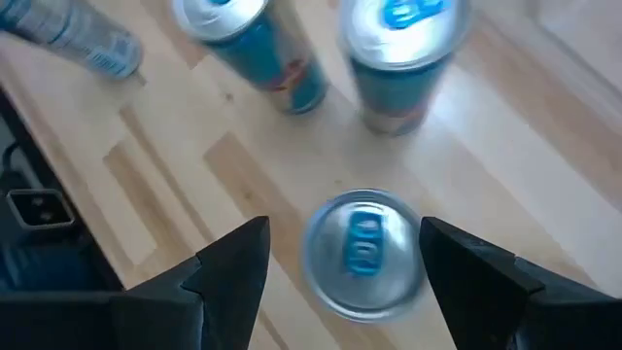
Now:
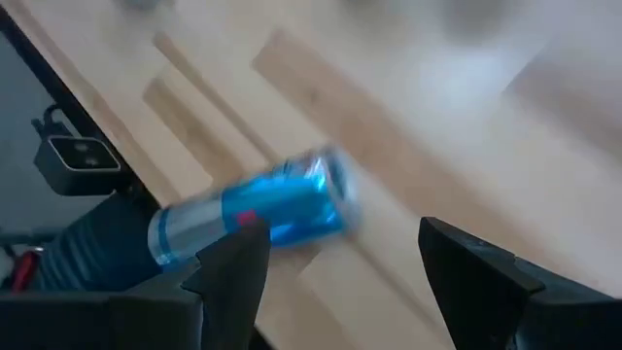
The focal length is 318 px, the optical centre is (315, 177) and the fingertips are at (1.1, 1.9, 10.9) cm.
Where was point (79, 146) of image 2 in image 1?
[36, 200]
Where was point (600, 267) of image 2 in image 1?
out of view
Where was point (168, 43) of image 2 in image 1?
[133, 116]
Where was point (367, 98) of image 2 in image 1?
[288, 206]
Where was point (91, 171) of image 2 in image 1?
[45, 227]
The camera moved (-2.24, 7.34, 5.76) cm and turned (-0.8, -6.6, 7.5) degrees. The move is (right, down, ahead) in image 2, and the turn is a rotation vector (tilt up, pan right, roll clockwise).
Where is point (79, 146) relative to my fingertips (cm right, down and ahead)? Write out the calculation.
Same point in image 1: (36, 200)
Lens distortion: small
Without the rotation = (36, 200) rotated by (0.8, 6.6, -7.5) degrees = (100, 225)
Shift in y = 225 - 146 = 79 px
Pixels from centre = 225 - 177 = 48 px
Depth = (focal length * move down - pixels from centre * move ahead) / shift = (318 * 7.34 - 48 * 5.76) / 79 = (2334.12 - 276.48) / 79 = 2057.64 / 79 = 26.0 cm
Right of the camera ~ -19.6 cm
Down from the camera ~ -2.6 cm
From the fingertips = (right, down, depth) - fingertips = (-19.6, -2.6, 26.0) - (1.1, 1.9, 10.9) = (-20.7, -4.5, 15.1) cm
Would closing now pinch that exact spot? no
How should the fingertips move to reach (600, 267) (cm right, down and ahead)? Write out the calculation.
Same point in image 1: out of view, so can't triangulate
Estimated depth ~ 16.5 cm
Right of the camera ~ 15.0 cm
Down from the camera ~ 4.7 cm
From the fingertips = (right, down, depth) - fingertips = (15.0, 4.7, 16.5) - (1.1, 1.9, 10.9) = (13.9, 2.8, 5.6) cm
Would closing now pinch that exact spot? no
